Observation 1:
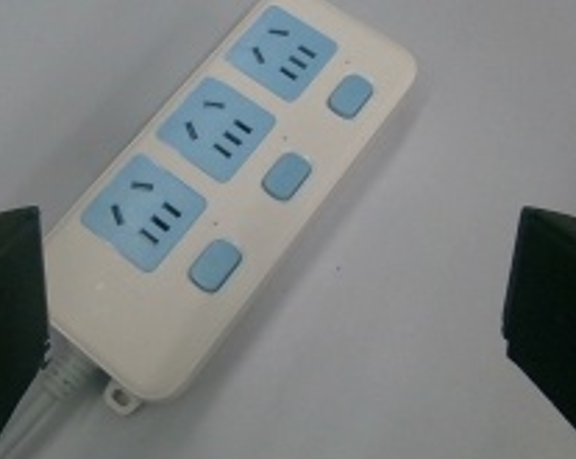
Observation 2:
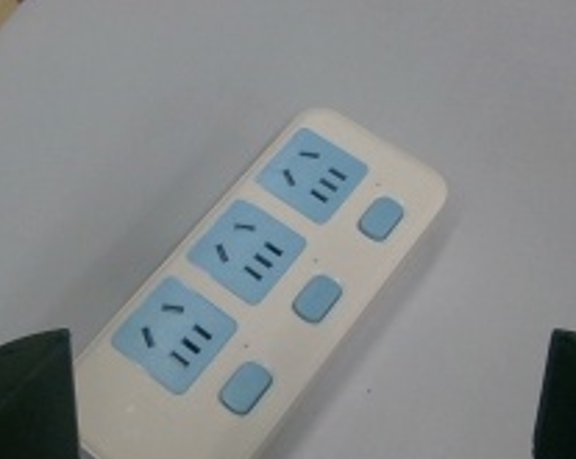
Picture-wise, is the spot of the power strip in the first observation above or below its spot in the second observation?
Above
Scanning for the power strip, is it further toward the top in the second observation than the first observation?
No
